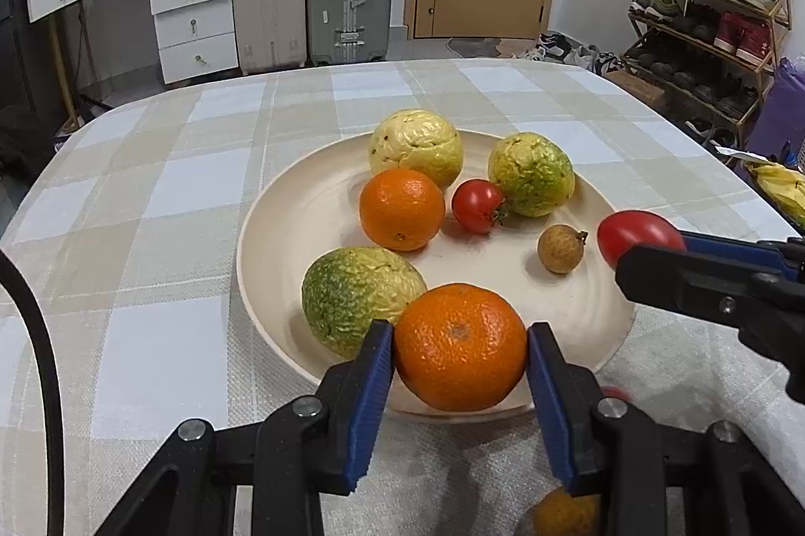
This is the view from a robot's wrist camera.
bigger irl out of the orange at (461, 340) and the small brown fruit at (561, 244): the orange
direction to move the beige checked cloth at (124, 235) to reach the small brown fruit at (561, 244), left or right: right
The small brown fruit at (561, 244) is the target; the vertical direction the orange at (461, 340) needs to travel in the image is up.
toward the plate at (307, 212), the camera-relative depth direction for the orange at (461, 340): farther
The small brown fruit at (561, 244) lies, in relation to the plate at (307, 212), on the right side of it in the image.
